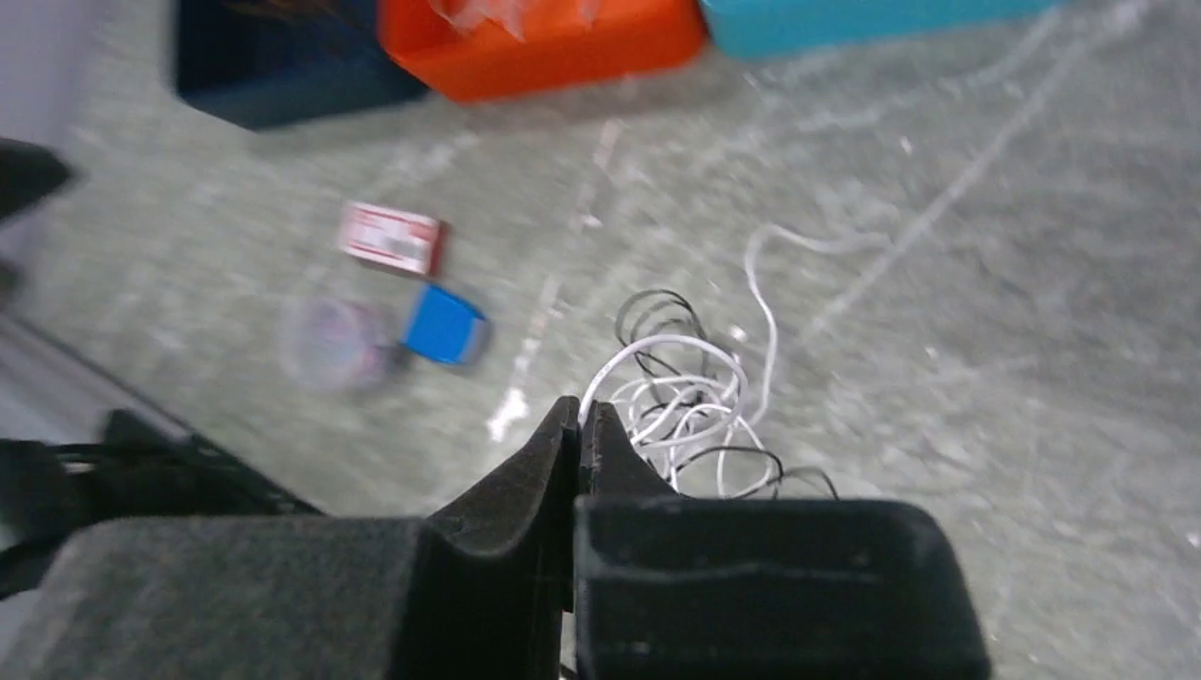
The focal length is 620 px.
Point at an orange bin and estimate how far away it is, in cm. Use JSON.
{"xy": [639, 36], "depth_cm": 32.6}
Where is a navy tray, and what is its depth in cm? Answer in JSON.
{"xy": [310, 50], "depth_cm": 45.4}
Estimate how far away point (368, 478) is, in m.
0.42
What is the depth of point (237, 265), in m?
0.47
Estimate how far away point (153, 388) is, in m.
0.50
